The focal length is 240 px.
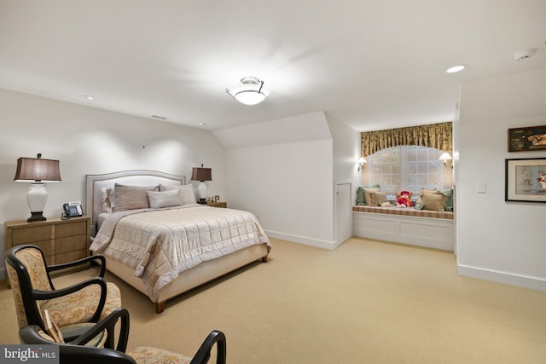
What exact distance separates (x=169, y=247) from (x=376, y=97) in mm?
3246

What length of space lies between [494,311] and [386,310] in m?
1.05

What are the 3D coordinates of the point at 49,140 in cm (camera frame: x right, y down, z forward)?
(-322, -60, 339)

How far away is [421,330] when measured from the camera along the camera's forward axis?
2035 mm

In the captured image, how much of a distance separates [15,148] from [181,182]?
7.84ft

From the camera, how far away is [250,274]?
10.6 feet

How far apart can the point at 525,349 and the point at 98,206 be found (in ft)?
17.2

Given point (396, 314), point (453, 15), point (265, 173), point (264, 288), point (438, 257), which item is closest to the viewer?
point (453, 15)

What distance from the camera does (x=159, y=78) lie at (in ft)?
8.76

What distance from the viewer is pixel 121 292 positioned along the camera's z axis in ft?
8.84

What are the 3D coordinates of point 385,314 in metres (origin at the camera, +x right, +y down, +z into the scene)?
(1.08, 1.28, 2.26)

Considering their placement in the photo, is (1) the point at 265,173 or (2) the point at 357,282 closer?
(2) the point at 357,282

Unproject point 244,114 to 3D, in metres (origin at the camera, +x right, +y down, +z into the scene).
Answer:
(-0.51, -1.20, 4.19)

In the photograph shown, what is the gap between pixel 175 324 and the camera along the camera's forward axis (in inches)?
83.6

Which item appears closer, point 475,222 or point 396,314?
point 396,314

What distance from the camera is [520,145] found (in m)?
2.76

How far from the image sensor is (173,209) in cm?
388

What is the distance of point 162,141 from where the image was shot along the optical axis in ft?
15.5

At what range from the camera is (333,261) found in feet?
12.1

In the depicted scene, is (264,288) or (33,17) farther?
(264,288)

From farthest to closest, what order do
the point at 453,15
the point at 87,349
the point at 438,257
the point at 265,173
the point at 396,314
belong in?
the point at 265,173 → the point at 438,257 → the point at 396,314 → the point at 453,15 → the point at 87,349

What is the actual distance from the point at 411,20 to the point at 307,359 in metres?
2.57

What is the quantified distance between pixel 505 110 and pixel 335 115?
7.17ft
